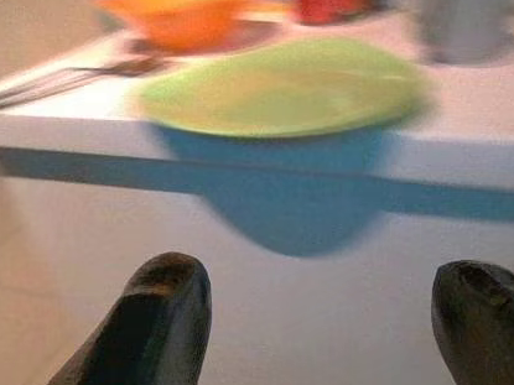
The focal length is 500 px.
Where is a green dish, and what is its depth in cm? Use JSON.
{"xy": [278, 104], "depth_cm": 37.5}
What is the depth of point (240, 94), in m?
0.403
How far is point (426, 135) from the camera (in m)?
0.318
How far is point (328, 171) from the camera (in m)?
0.350
